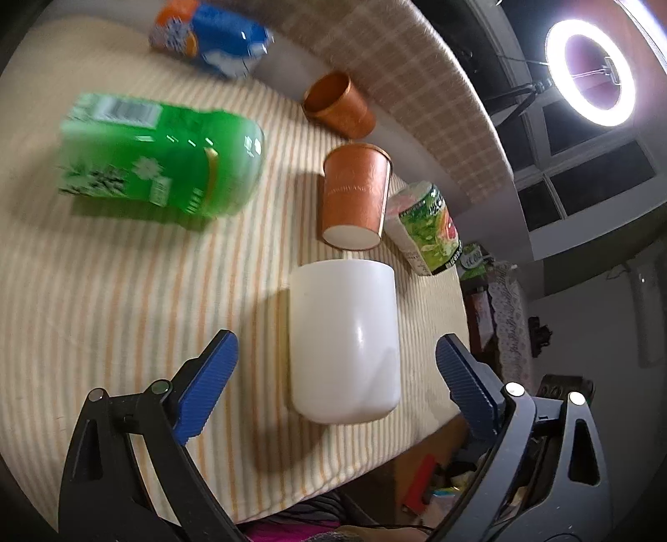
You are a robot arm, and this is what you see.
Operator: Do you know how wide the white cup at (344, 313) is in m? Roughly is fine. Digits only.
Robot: 0.07
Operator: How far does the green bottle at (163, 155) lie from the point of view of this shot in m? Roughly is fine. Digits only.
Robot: 0.09
